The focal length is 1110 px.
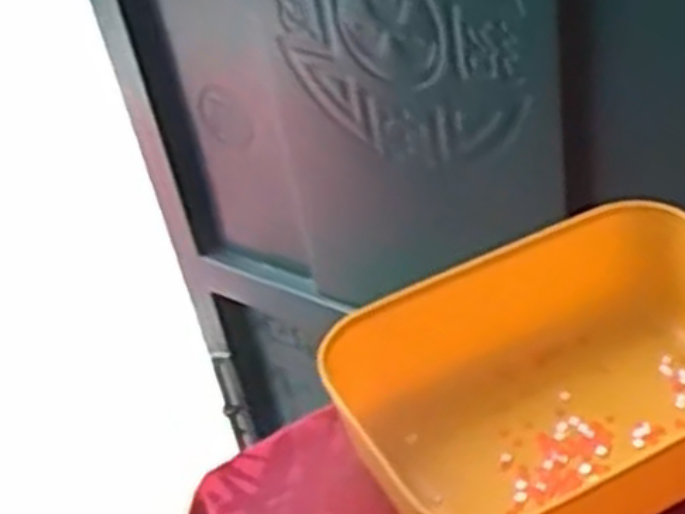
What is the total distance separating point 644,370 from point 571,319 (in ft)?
0.14

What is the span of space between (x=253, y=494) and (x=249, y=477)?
14 mm

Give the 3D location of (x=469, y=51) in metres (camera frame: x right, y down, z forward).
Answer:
(0.098, -0.158, 0.861)

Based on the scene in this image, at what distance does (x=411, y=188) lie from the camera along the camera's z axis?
1.01 m

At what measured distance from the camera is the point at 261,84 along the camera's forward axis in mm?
1086

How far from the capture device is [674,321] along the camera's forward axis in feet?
1.75

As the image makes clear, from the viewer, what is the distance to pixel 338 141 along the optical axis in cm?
107.1

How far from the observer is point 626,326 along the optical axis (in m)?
0.53

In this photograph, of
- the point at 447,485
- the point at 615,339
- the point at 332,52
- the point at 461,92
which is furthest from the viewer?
the point at 332,52

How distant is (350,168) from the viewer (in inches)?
42.78

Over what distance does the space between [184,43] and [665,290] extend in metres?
0.74

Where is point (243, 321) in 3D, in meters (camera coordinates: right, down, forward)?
(-0.120, 0.080, 1.400)

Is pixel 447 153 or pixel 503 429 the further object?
pixel 447 153

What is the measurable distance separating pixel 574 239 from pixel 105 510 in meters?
1.36

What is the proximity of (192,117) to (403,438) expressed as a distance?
77.5 cm

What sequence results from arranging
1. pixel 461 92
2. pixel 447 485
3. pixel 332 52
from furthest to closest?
pixel 332 52, pixel 461 92, pixel 447 485

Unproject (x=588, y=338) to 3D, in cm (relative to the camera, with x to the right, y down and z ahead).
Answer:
(12.0, 3.9, 53.2)

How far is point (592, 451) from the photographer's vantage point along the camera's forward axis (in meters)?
0.48

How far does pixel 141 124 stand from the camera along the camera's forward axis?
121.8 cm

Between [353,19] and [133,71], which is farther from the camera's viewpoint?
[133,71]

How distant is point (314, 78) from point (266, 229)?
247 mm

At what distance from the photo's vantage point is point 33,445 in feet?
5.22

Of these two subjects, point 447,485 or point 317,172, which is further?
point 317,172
